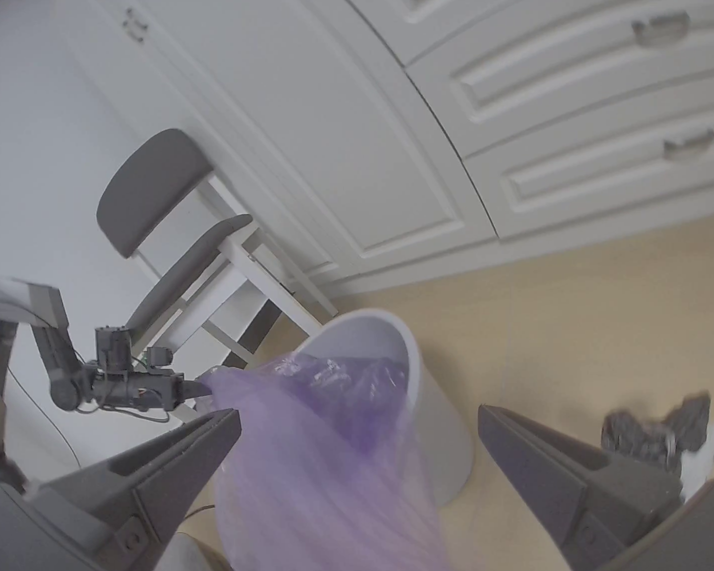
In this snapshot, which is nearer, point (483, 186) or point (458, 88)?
point (458, 88)

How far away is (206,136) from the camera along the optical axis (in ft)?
1.910

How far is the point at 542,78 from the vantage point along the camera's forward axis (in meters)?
0.259

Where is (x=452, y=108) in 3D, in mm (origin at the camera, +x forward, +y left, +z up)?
(353, -154, 282)

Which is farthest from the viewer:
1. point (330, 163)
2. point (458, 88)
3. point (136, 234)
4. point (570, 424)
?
point (136, 234)

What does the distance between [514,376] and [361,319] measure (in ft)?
0.890

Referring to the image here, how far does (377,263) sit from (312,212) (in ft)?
0.732

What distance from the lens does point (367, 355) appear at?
36.9 centimetres

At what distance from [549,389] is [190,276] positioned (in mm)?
558

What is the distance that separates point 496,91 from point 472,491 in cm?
57.5

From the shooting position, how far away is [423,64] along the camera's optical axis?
1.040 feet

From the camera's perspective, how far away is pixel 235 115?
505 millimetres

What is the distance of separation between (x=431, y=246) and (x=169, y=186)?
70.4cm

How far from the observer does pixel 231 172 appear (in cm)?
65.6

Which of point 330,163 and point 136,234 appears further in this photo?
point 136,234

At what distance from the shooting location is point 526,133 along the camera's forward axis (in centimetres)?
33.0

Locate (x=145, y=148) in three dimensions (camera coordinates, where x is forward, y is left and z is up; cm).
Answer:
(53.9, 58.5, 38.0)

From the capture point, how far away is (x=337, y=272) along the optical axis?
32.25 inches

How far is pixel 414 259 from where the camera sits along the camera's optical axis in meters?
0.655

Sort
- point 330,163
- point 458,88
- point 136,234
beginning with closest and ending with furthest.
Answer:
point 458,88 < point 330,163 < point 136,234

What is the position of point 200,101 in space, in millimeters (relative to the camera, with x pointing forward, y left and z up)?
(501, 392, 459)

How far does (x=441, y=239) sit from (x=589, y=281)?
313mm
